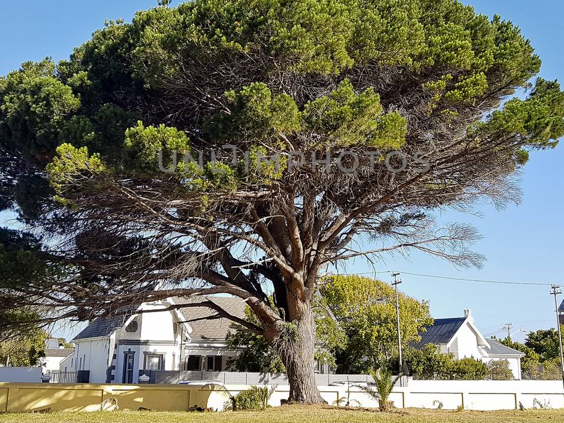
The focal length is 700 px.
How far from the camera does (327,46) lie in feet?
49.2

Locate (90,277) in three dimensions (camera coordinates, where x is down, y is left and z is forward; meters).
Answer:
(1.67, 4.90, 18.19)

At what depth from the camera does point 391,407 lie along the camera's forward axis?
17.6 metres

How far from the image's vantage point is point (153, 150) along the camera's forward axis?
13977 mm

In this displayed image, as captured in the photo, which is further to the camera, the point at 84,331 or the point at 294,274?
the point at 84,331

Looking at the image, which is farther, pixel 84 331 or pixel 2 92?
pixel 84 331

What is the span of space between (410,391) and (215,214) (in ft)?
28.3

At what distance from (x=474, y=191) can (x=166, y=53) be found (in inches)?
342

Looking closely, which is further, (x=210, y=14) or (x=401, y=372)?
(x=401, y=372)

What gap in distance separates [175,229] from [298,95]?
4372 mm

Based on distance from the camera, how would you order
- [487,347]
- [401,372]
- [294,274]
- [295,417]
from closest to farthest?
[295,417], [294,274], [401,372], [487,347]

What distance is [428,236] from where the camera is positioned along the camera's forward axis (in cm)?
1985

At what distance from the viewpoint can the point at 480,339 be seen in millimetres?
50066

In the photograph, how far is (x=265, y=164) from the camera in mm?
14669

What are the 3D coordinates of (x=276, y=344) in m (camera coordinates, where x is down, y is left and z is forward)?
(3.39, 0.13, 18.27)

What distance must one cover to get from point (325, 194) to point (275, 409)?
5.45 metres

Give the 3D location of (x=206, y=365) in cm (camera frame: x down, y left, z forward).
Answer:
(836, 413, 3909)

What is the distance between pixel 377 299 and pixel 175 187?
32.8 meters

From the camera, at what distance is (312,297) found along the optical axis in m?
19.4

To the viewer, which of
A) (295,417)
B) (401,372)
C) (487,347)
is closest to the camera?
(295,417)

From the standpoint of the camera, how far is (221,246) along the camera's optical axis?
17.1 meters

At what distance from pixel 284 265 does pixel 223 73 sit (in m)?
5.12

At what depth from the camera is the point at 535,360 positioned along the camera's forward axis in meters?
57.8
